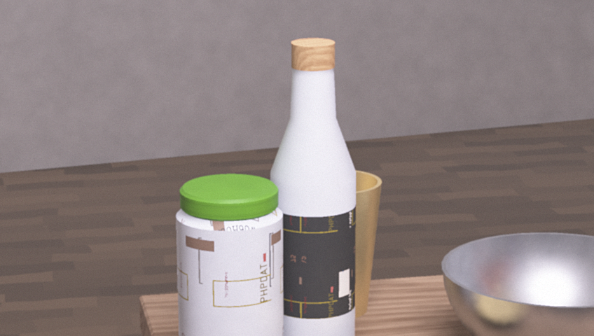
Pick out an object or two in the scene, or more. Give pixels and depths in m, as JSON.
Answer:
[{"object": "bottle", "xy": [316, 201], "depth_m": 1.175}]

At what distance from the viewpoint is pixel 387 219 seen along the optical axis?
12.490 ft

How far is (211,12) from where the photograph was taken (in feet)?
13.97

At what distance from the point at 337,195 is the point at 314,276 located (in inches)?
2.33

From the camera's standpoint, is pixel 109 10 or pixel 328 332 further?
pixel 109 10

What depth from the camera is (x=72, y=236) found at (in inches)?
145.38

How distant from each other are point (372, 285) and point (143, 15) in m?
2.89

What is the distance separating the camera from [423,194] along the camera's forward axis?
4.00 meters

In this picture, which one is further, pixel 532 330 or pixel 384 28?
pixel 384 28

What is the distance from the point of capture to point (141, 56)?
166.44 inches

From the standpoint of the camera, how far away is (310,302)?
1.19m

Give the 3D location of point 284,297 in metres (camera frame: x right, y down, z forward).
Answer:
(-0.009, 0.091, 1.202)

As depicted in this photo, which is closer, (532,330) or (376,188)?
(532,330)

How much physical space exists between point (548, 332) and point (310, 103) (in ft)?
0.73

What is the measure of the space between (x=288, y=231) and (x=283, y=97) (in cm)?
320.1

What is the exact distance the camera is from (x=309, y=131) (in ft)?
3.85

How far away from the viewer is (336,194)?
117.8 centimetres

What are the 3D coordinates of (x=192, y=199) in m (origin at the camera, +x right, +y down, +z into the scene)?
(-0.069, 0.021, 1.141)
